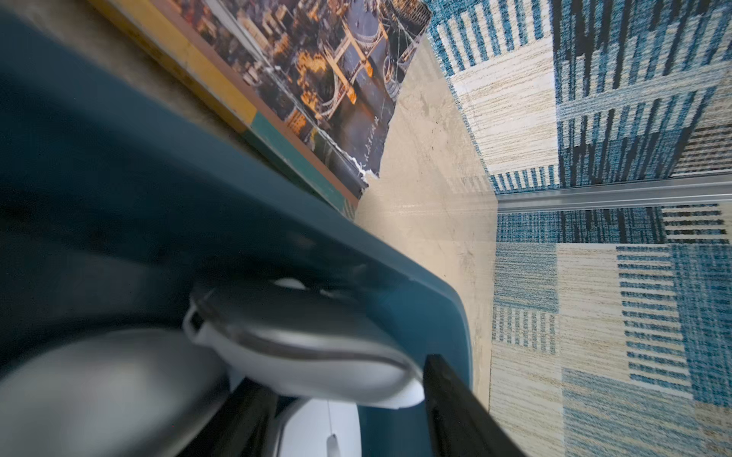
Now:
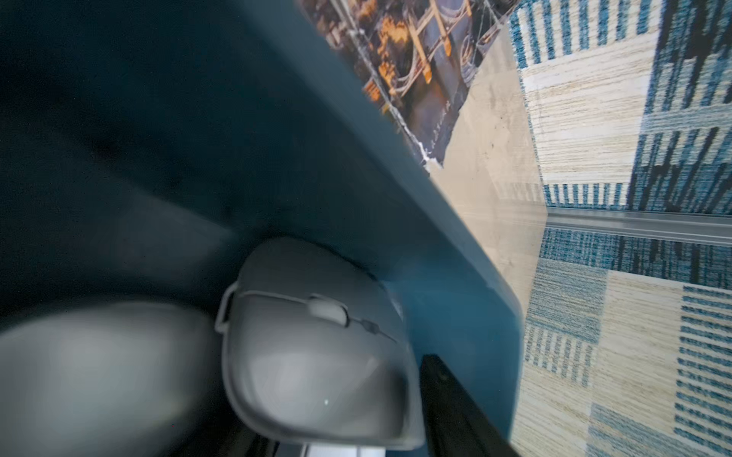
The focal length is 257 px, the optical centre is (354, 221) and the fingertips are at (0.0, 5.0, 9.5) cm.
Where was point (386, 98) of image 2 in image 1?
[313, 122]
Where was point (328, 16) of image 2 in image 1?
[242, 58]
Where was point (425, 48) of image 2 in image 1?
[346, 73]
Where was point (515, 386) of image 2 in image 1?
[468, 366]
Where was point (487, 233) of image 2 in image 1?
[441, 228]
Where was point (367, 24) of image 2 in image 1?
[283, 60]
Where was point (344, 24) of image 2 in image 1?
[259, 64]
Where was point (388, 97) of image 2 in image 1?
[314, 122]
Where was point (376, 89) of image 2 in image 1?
[302, 116]
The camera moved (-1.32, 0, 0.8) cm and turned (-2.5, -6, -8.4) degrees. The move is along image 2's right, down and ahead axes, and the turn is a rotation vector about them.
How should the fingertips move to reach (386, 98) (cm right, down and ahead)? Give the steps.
Match in image 1: (313, 122)
Lens distortion: small
Corrected for the turn = (313, 122) rotated by (2.5, 6, 8.4) degrees = (355, 107)
Shift in x = 355 − 386 = -31 px
Pixels from centre = 355 − 354 = 1 px
Depth = (focal length × move right − pixels from centre × move ahead) / shift = (257 × (-1.32) − 1 × 0.8) / (-31) = (-339.24 − 0.8) / (-31) = -340.04 / (-31) = 11.0 cm
Right of the camera ≈ 1.4 cm
Down from the camera ≈ -5.0 cm
From the fingertips = (right, down, depth) − fingertips = (1.4, -5.0, 11.0) − (0.0, 5.0, 9.5) = (1.4, -10.0, 1.5) cm
Between the fingers? no
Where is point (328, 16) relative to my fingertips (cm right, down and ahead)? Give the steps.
Match in image 1: (242, 58)
Lens distortion: small
Corrected for the turn = (242, 58) rotated by (2.5, 6, 8.4) degrees = (295, 35)
Shift in x = 295 − 328 = -33 px
Pixels from centre = 295 − 354 = -59 px
Depth = (focal length × move right − pixels from centre × move ahead) / shift = (257 × (-1.32) − (-59) × 0.8) / (-33) = (-339.24 − (-47.2)) / (-33) = -292.04 / (-33) = 8.8 cm
Right of the camera ≈ -0.9 cm
Down from the camera ≈ -6.7 cm
From the fingertips = (right, down, depth) − fingertips = (-0.9, -6.7, 8.8) − (0.0, 5.0, 9.5) = (-0.9, -11.7, -0.7) cm
Between the fingers? no
